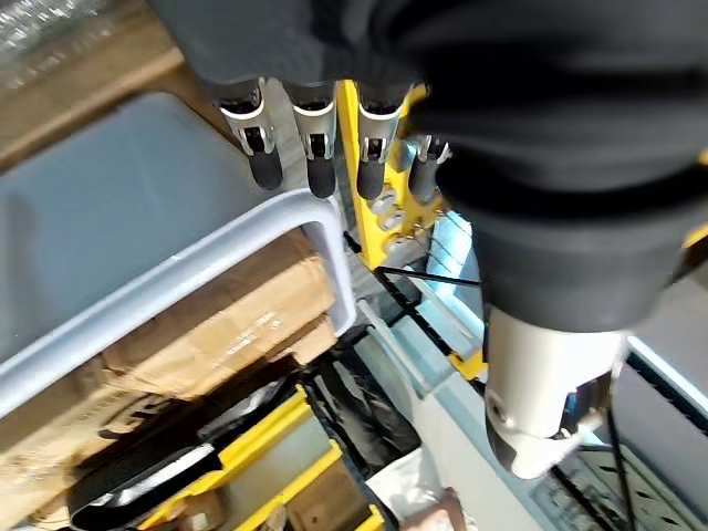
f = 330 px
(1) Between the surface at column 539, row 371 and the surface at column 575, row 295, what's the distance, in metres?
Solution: 0.031 m
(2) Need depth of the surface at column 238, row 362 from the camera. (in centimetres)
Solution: 38.3 cm
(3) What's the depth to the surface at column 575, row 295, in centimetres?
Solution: 7.1 cm
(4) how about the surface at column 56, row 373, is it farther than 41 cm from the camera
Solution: No
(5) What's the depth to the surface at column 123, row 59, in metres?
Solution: 0.409 m
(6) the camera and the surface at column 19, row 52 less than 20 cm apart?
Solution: No
